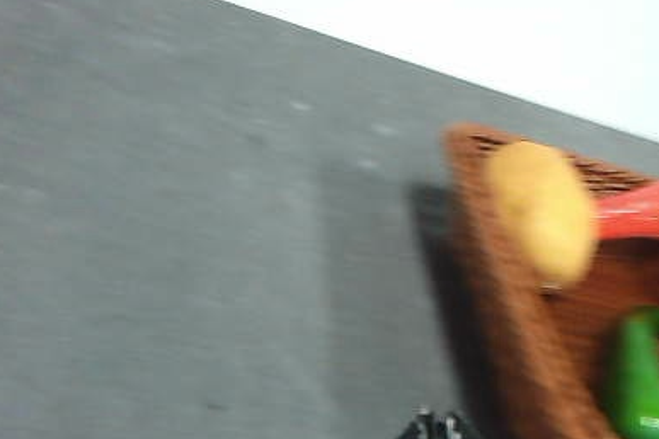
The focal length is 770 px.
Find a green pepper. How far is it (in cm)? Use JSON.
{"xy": [639, 383], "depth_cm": 34.1}
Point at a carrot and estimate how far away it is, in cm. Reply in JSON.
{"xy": [658, 206], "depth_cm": 46.9}
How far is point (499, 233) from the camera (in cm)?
36.0
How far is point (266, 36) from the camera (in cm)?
65.8
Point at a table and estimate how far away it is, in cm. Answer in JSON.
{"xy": [135, 264], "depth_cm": 34.2}
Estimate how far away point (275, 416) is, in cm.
29.9
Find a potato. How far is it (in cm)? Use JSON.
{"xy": [542, 210], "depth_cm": 39.6}
